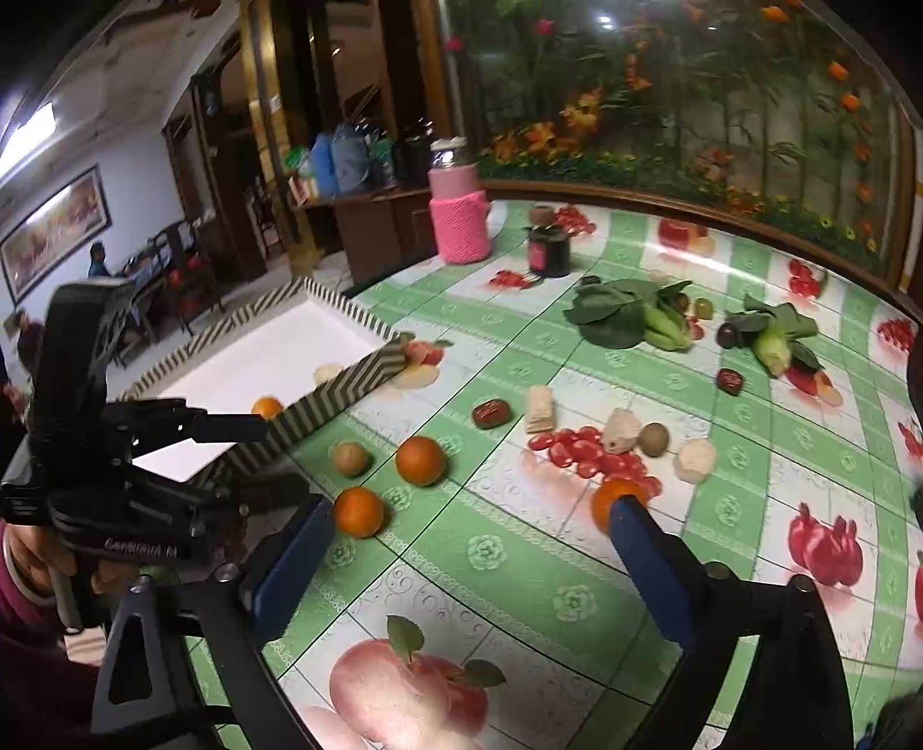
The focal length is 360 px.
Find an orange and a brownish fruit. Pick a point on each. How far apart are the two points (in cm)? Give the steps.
Orange: at (357, 509), depth ≈ 19.0 cm
Brownish fruit: at (421, 459), depth ≈ 21.1 cm
Offset across the image ≈ 4.4 cm
Depth offset = 21.1 - 19.0 = 2.1 cm
Straight-line distance = √(offset across the image² + depth offset²) = √(4.4² + 2.1²) = 4.9 cm
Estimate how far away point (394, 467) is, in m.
0.241
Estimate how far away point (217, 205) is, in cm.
249.9
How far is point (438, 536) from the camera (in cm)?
19.8
